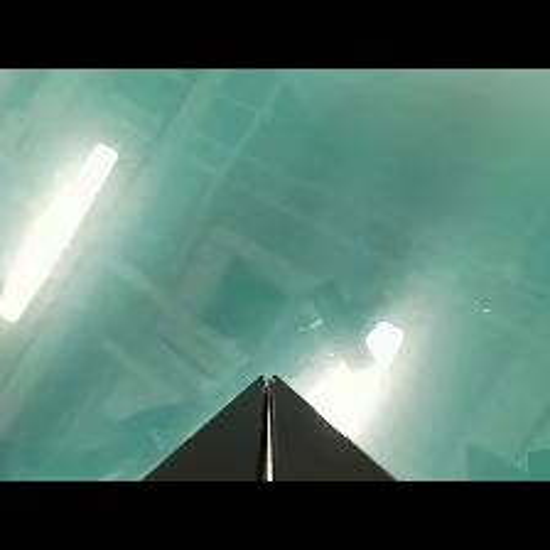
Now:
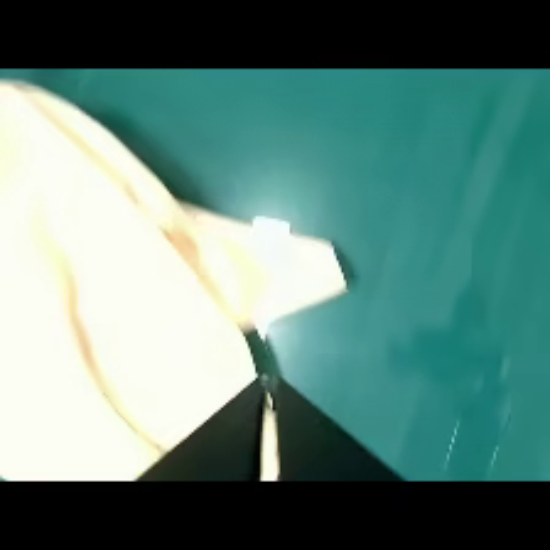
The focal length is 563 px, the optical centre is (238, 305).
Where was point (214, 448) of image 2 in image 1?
on the gripper
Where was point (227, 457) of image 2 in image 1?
on the gripper
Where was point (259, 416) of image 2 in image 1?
on the gripper
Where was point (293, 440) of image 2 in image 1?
on the gripper
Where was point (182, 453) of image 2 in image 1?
on the gripper
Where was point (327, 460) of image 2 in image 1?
on the gripper
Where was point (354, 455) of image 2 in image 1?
on the gripper
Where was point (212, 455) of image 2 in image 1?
on the gripper
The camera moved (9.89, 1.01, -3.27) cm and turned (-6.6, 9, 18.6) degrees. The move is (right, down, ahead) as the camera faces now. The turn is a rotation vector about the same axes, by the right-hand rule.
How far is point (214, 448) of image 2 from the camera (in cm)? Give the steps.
Same point in image 1: it moves with the camera, so can't triangulate
Depth by eye ≈ 11.8 cm
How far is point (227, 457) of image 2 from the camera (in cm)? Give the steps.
Same point in image 1: it moves with the camera, so can't triangulate
Depth by eye ≈ 11.4 cm
